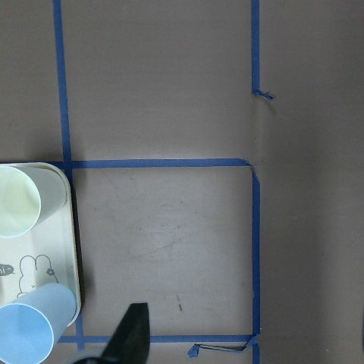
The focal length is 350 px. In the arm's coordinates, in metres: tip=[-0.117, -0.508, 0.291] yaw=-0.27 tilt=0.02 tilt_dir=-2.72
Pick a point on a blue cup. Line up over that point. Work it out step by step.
Blue cup: pixel (30, 331)
Where the gripper would land: (245, 201)
Error right in the image ≈ -0.271 m
Error up in the image ≈ -0.157 m
Image right, in the arm's axes = (cos(yaw), sin(yaw)) = (cos(-0.27), sin(-0.27)) = (0.964, -0.267)
Image up, in the arm's axes = (-sin(yaw), cos(yaw)) = (0.267, 0.964)
Move = error right × image right + error up × image up = -0.271 × (0.964, -0.267) + (-0.157) × (0.267, 0.964) = (-0.303, -0.079) m
New position = tip + move = (-0.117, -0.508) + (-0.303, -0.079) = (-0.420, -0.587) m
Distance to move = √((-0.303)² + (-0.079)²) = 0.313 m
Lined up to begin with (within 0.02 m)? 0.313 ≥ 0.02, so no
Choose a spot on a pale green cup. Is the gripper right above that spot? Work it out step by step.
Pale green cup: pixel (14, 202)
Where the gripper would land: (245, 201)
Error right in the image ≈ -0.299 m
Error up in the image ≈ 0.002 m
Image right, in the arm's axes = (cos(yaw), sin(yaw)) = (cos(-0.27), sin(-0.27)) = (0.964, -0.267)
Image up, in the arm's axes = (-sin(yaw), cos(yaw)) = (0.267, 0.964)
Move = error right × image right + error up × image up = -0.299 × (0.964, -0.267) + 0.002 × (0.267, 0.964) = (-0.288, 0.082) m
New position = tip + move = (-0.117, -0.508) + (-0.288, 0.082) = (-0.405, -0.426) m
Distance to move = √((-0.288)² + 0.082²) = 0.299 m
Lined up (within 0.02 m)? 0.299 ≥ 0.02, so no
